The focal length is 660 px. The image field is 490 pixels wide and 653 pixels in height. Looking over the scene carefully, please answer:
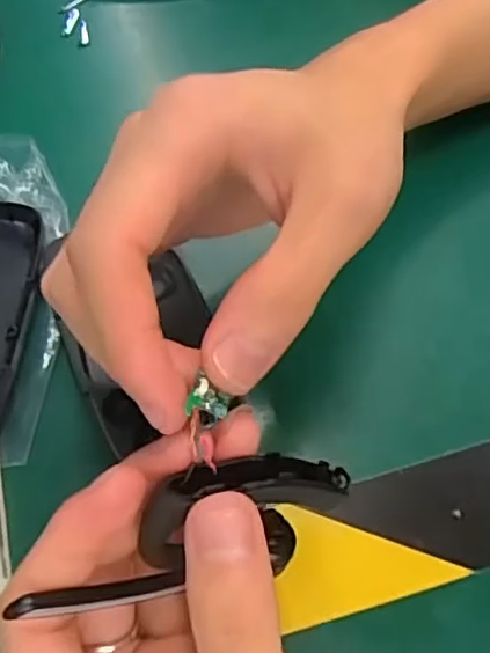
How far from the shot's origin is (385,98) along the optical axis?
20.2cm

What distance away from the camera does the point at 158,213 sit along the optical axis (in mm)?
156

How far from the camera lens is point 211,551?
0.502ft

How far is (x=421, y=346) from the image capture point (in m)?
0.271

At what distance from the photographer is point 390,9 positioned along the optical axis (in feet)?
1.263

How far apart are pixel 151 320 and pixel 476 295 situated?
16.9 cm

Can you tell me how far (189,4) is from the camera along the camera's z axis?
1.173 ft

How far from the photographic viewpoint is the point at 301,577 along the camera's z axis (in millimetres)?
234

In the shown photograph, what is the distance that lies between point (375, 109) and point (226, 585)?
0.454 feet

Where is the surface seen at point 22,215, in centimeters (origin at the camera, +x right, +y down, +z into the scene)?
(-9.7, -4.9, 27.9)

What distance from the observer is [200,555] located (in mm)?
154

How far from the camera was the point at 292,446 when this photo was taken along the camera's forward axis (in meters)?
0.250

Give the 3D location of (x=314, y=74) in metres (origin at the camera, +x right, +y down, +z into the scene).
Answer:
(0.021, -0.077, 0.194)

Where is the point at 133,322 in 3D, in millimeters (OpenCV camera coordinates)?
(-26, -2, 154)

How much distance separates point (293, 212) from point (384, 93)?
0.065m

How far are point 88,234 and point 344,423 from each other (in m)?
0.140
